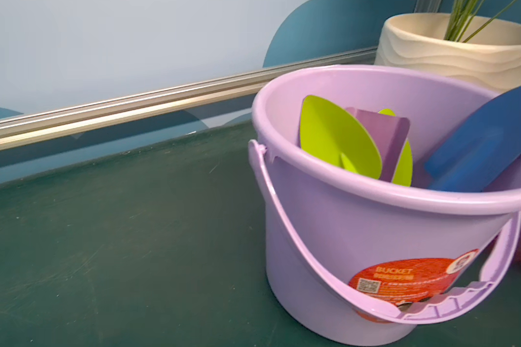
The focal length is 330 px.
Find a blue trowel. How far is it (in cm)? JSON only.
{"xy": [489, 135], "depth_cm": 24.8}
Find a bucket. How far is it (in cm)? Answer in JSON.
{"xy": [338, 230], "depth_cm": 19.5}
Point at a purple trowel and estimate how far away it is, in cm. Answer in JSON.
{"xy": [382, 135], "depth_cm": 30.9}
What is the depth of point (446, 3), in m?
0.63
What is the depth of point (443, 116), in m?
0.28
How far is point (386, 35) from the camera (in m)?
0.46
